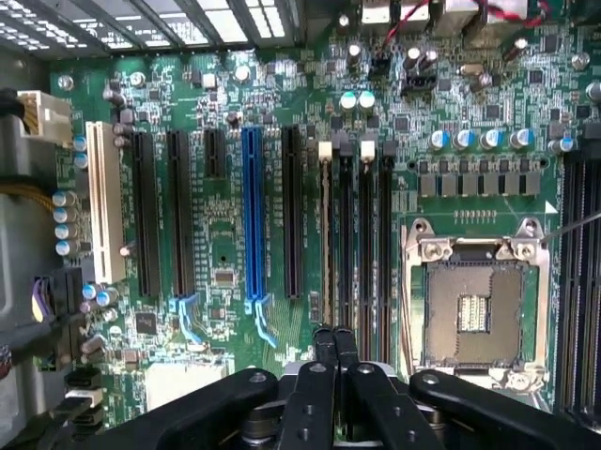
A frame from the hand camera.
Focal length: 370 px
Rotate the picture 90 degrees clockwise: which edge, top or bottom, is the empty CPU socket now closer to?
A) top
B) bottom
B
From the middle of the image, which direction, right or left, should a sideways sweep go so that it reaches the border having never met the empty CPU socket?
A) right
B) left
B
